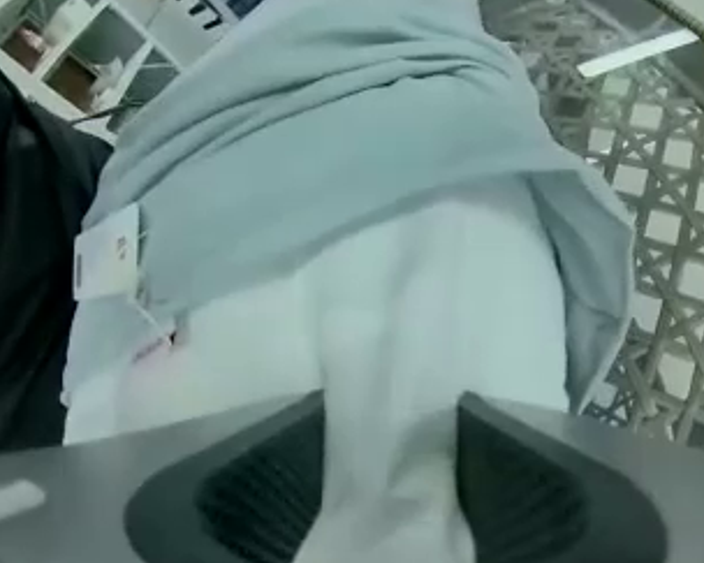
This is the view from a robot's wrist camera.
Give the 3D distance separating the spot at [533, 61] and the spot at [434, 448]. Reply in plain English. Estimated: 0.341 metres.
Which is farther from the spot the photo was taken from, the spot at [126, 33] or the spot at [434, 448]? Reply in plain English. The spot at [126, 33], I'd say.
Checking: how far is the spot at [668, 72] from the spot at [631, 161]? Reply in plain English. The distance is about 0.103 metres.
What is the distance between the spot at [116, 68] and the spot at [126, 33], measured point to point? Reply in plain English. They're about 0.322 metres apart.
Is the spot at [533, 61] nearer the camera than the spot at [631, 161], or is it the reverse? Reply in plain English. The spot at [631, 161] is the nearer one.
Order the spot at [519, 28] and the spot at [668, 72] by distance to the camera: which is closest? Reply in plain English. Looks like the spot at [668, 72].
